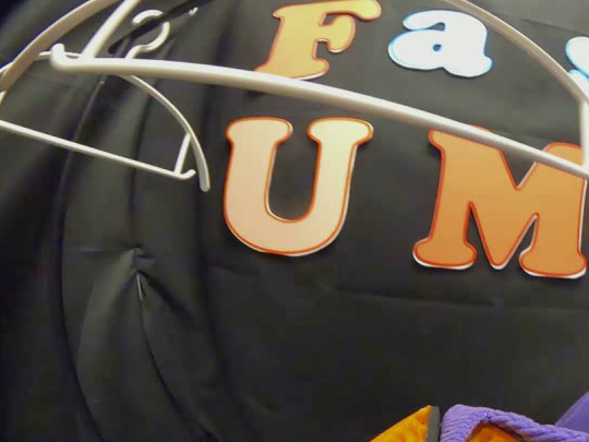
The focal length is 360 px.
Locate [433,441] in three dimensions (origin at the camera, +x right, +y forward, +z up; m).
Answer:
(0.039, 0.092, -0.088)

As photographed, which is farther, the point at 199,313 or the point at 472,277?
the point at 199,313

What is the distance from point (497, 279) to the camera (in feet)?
1.813

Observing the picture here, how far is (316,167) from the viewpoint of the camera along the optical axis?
2.275 feet

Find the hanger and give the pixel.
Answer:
(321, 80)

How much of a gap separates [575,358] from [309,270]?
58.2cm

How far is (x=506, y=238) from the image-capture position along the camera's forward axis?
0.555 metres

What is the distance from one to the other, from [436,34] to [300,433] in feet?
3.503

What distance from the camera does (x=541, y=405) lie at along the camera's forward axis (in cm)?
48.4

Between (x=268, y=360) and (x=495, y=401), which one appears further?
(x=268, y=360)

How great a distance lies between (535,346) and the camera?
0.511 m

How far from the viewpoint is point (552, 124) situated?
21.43 inches

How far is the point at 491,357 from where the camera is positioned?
54.1cm

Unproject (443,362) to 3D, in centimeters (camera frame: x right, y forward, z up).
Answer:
(26.4, 57.3, -31.3)

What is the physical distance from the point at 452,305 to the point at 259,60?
75.6cm

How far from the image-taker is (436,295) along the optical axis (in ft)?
1.938

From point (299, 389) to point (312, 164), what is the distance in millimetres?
527
